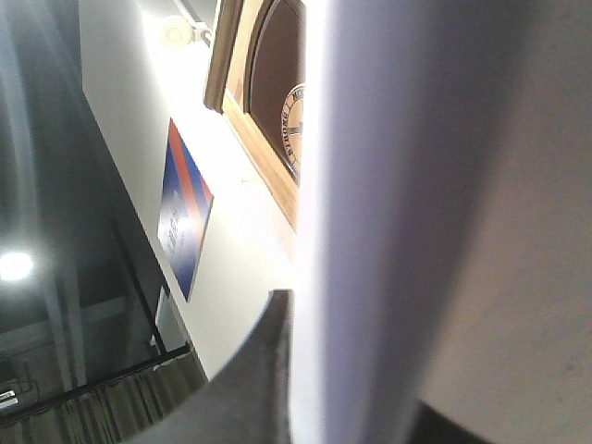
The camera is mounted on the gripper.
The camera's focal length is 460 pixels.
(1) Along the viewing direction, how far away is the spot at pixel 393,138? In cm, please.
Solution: 8.0 centimeters
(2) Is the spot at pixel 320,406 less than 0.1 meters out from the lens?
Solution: yes
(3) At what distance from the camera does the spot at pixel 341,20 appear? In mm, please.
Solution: 70 millimeters
